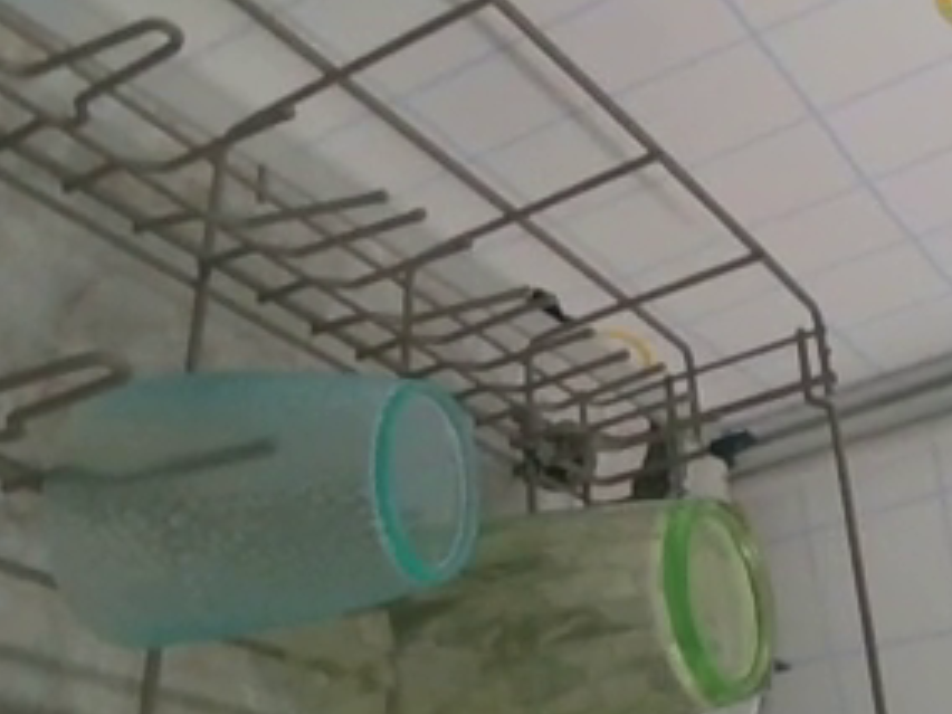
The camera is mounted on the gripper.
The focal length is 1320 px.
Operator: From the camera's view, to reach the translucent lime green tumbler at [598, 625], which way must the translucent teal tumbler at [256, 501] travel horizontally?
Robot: right
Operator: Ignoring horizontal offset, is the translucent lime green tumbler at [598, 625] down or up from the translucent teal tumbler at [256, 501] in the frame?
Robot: down
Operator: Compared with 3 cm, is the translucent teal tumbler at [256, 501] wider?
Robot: yes
